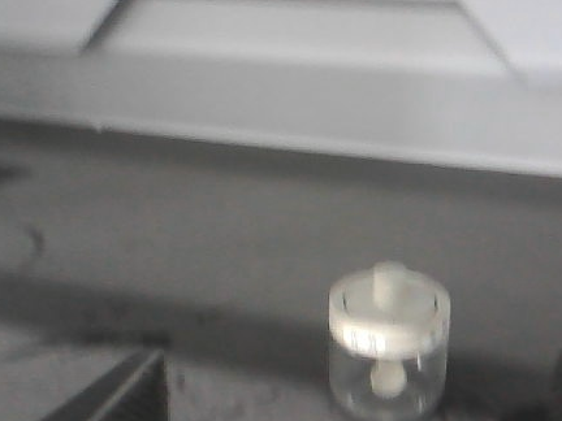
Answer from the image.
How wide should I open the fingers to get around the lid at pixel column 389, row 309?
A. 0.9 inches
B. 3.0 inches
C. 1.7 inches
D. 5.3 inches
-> B
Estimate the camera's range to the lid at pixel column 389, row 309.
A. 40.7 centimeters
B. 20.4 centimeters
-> A
